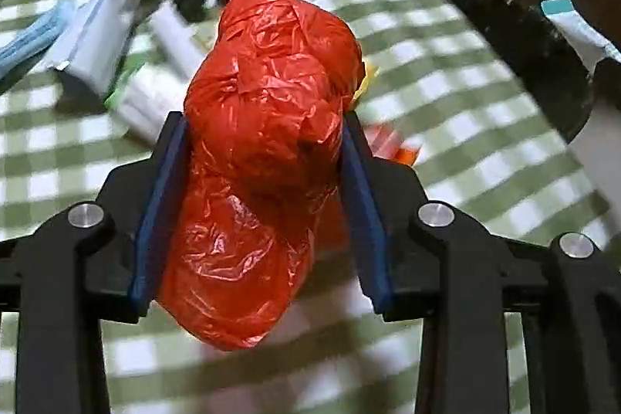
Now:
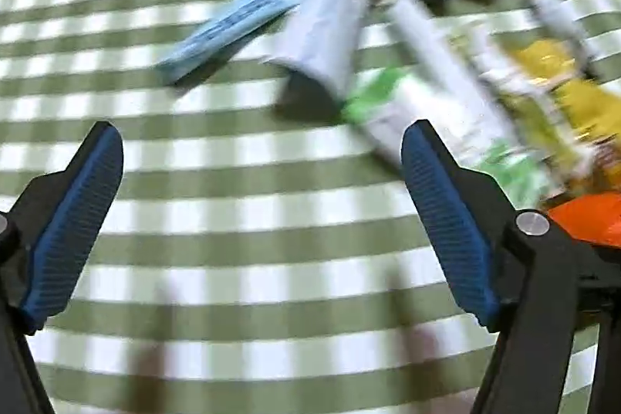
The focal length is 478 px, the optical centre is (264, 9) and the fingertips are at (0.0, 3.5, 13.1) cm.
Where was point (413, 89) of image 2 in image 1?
[150, 78]
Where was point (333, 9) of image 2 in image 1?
[94, 23]
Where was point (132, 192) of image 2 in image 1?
out of view
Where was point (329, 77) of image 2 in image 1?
[92, 77]
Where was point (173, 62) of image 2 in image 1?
out of view
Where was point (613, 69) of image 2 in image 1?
[367, 47]
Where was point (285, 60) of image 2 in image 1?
[55, 66]
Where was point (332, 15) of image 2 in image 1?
[93, 27]
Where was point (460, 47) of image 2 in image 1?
[207, 45]
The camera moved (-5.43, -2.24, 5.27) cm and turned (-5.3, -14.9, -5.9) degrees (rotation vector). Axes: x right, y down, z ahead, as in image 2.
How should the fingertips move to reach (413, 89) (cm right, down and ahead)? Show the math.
Match in image 1: (150, 78)
Lens distortion: too large to triangulate
Depth by eye: about 17.0 cm
Right of the camera: about 5.6 cm
Down from the camera: about 3.0 cm
From the fingertips = (right, down, depth) - fingertips = (5.6, 3.0, 17.0) - (0.0, 3.5, 13.1) = (5.6, -0.5, 3.9) cm
Between the fingers? no
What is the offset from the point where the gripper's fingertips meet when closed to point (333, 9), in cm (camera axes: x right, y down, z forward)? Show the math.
Match in image 1: (94, 23)
Lens distortion: too large to triangulate
Depth by eye: about 20.4 cm
Right of the camera = (x - centre x) * depth / focal length = (333 - 264) * 20.4 / 478 = 2.9 cm
Down from the camera = (y - centre y) * depth / focal length = (9 - 9) * 20.4 / 478 = 0.0 cm
From the fingertips = (right, down, depth) - fingertips = (2.9, 0.0, 20.4) - (0.0, 3.5, 13.1) = (2.9, -3.5, 7.3) cm
Between the fingers? no
